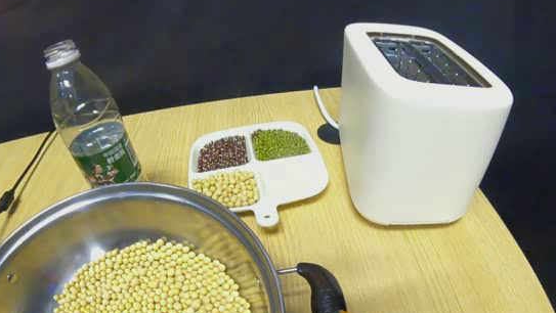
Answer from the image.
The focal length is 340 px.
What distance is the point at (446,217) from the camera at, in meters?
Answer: 0.29 m
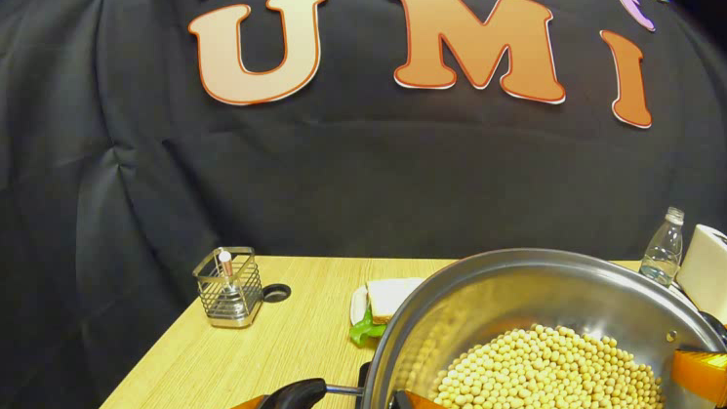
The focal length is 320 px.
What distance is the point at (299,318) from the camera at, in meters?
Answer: 0.43 m
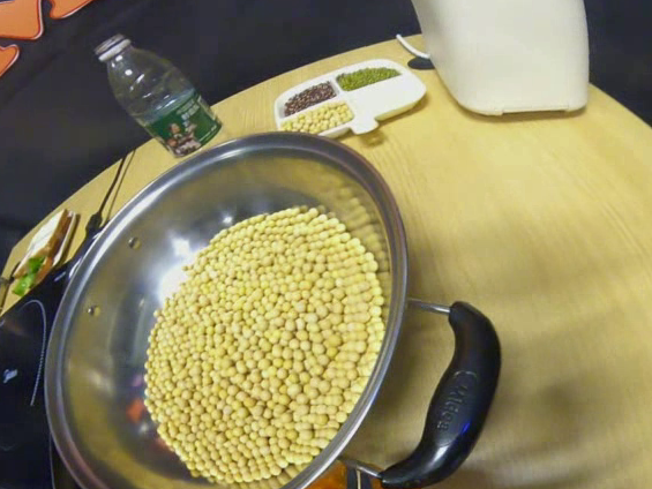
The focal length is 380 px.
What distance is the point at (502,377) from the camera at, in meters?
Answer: 0.16 m
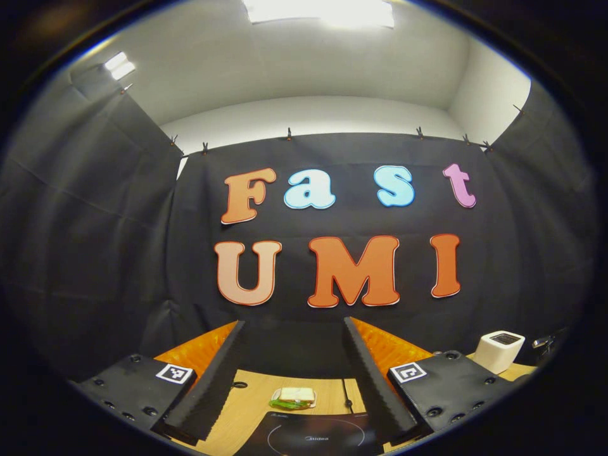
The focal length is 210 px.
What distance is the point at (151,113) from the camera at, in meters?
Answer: 1.94 m
